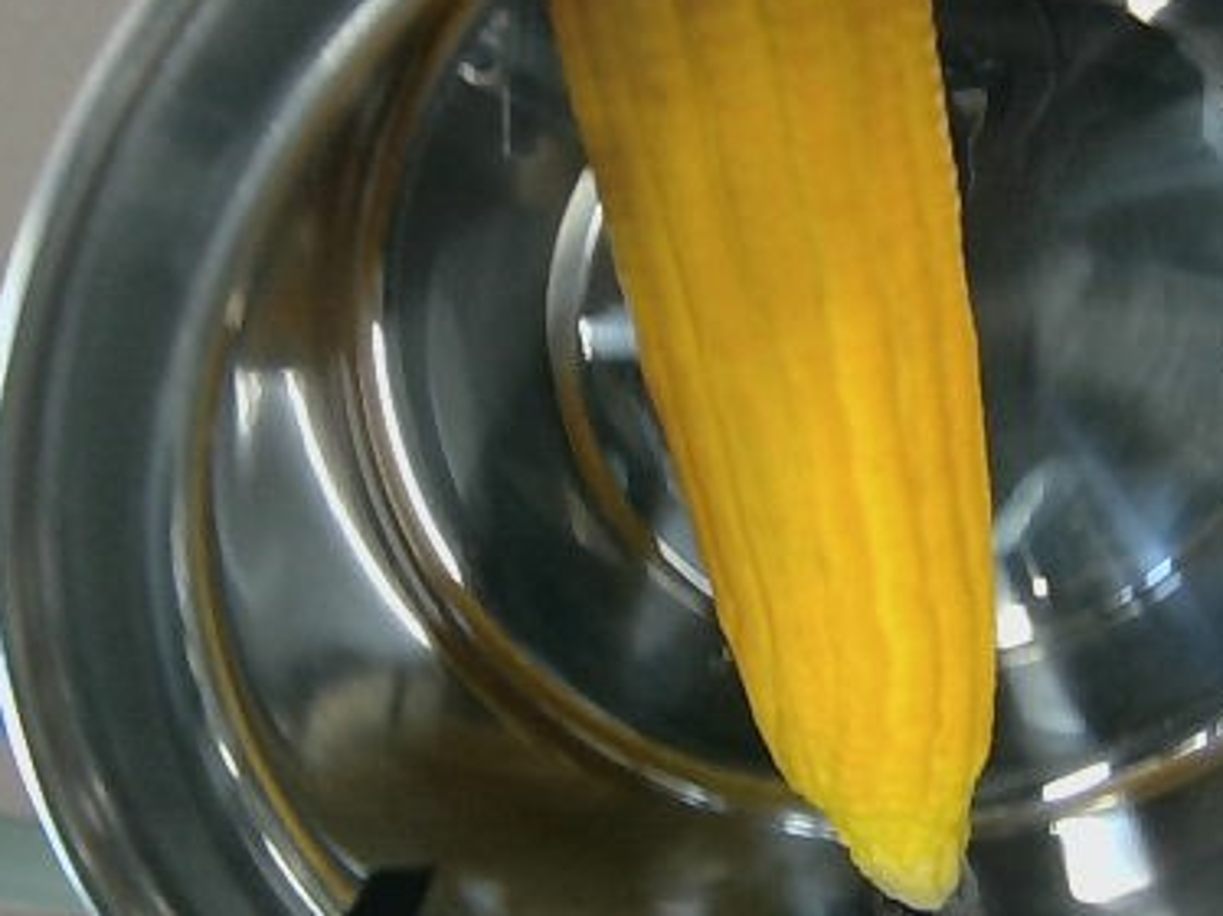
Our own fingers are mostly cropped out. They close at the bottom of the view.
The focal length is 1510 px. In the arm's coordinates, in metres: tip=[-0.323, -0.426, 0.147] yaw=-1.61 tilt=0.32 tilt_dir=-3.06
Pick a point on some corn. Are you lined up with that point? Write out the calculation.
Corn: at (740, 1)
Where the gripper would land: (848, 570)
Offset right in the image ≈ -0.014 m
Offset up in the image ≈ 0.083 m
Image right, in the arm's axes = (cos(yaw), sin(yaw)) = (cos(-1.61), sin(-1.61)) = (-0.039, -0.999)
Image up, in the arm's axes = (-sin(yaw), cos(yaw)) = (0.999, -0.039)
Move = offset right × image right + offset up × image up = -0.014 × (-0.039, -0.999) + 0.083 × (0.999, -0.039) = (0.083, 0.011) m
Goal = tip + move = (-0.323, -0.426) + (0.083, 0.011) = (-0.240, -0.415) m
Distance to move = √(0.083² + 0.011²) = 0.084 m
Lined up (within 0.02 m)? 0.084 ≥ 0.02, so no
